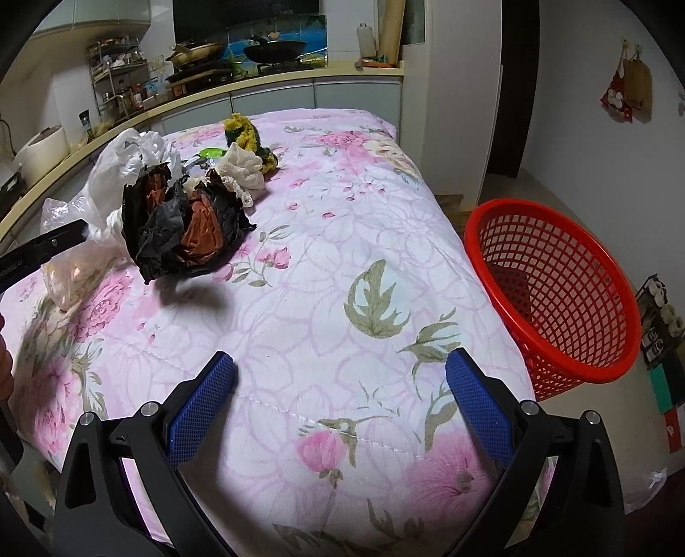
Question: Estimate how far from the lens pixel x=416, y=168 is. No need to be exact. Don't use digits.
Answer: two hundred sixty-eight millimetres

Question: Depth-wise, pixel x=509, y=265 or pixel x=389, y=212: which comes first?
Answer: pixel x=389, y=212

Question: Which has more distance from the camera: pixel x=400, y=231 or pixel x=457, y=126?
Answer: pixel x=457, y=126

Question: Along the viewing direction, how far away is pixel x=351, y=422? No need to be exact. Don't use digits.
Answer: eighty-seven millimetres

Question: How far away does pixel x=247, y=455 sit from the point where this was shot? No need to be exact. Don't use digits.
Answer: seventy-seven millimetres

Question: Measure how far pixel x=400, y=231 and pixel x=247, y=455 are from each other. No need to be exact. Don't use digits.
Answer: one hundred forty-five millimetres

